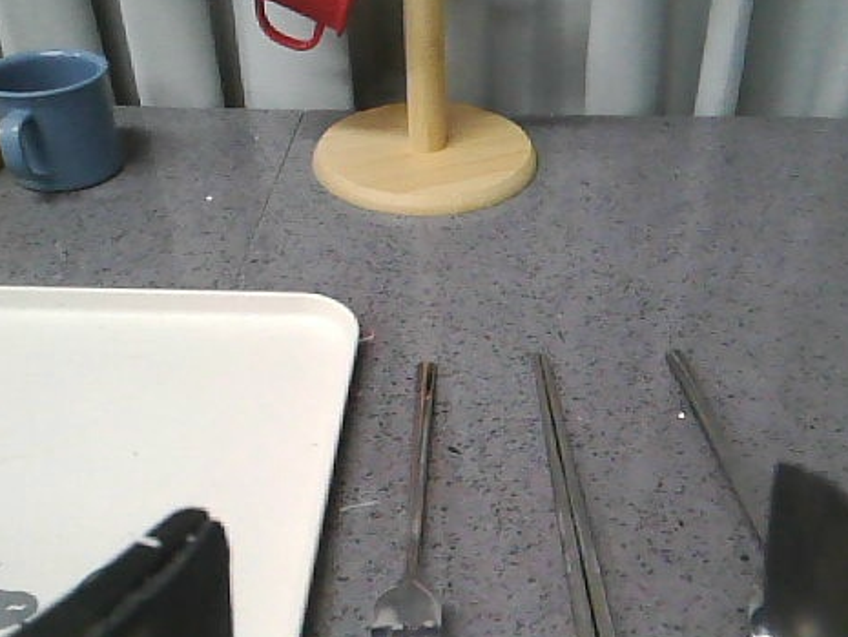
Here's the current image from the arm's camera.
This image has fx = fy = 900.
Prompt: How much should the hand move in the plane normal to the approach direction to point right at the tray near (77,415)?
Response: Go 18.5 centimeters to the left and 10.8 centimeters down.

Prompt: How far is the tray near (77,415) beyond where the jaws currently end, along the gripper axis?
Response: Approx. 25.9 centimeters.

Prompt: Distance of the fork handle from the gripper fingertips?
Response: I estimate 30.9 centimeters.

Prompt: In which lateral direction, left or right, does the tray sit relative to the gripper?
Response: Left, as far as I can tell.

